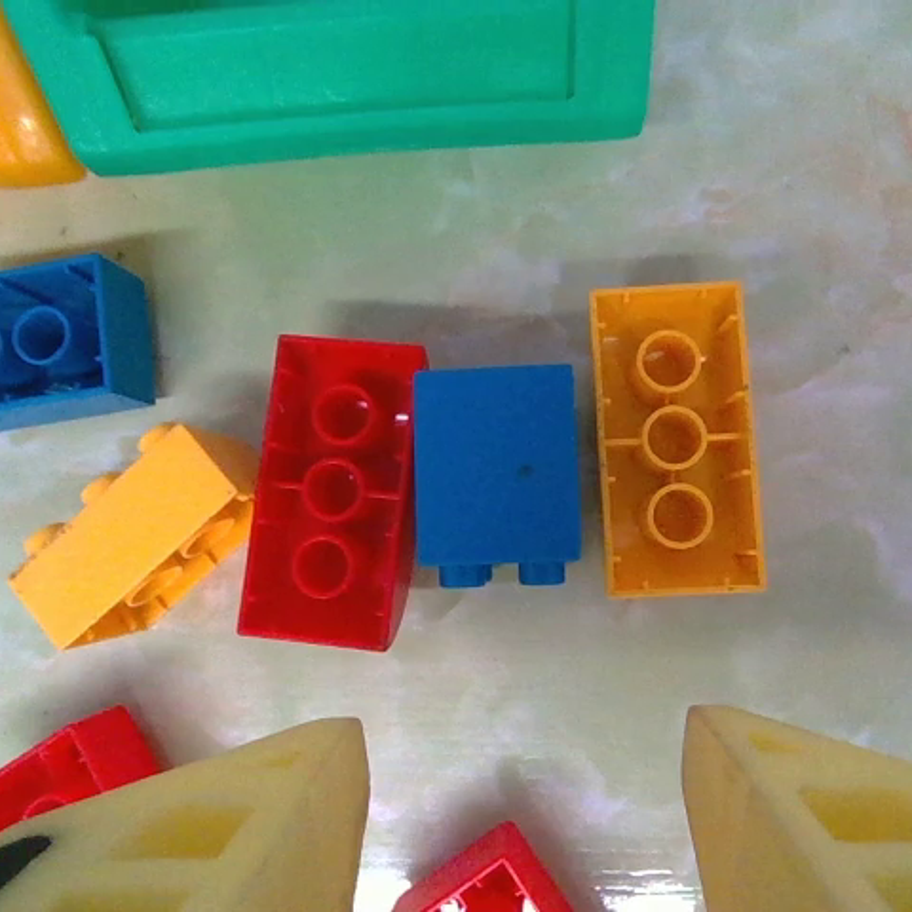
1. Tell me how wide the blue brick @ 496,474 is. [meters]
0.032 meters
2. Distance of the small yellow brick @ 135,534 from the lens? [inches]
5.8 inches
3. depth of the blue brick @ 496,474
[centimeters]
14.4 centimeters
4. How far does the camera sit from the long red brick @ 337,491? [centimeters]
16.0 centimeters
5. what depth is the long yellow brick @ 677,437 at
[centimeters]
15.8 centimeters
